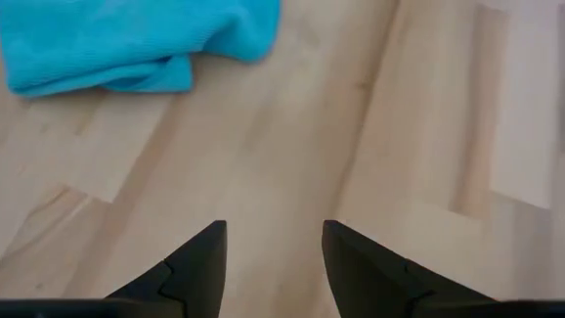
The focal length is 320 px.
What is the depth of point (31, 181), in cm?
21.2
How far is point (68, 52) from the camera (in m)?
0.22
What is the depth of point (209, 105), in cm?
23.7
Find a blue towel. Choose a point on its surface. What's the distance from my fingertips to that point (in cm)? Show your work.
Where the fingertips would meet: at (281, 231), depth ≈ 10.9 cm
Blue towel: at (116, 44), depth ≈ 21.7 cm
Forward = object depth - fingertip depth = 21.7 - 10.9 = 10.8 cm
Right of the fingertips ≈ -10.3 cm
Down from the fingertips ≈ -11.0 cm
Total distance = √(forward² + right² + down²) = √(10.8² + (-10.3)² + (-11.0)²) = 18.5 cm
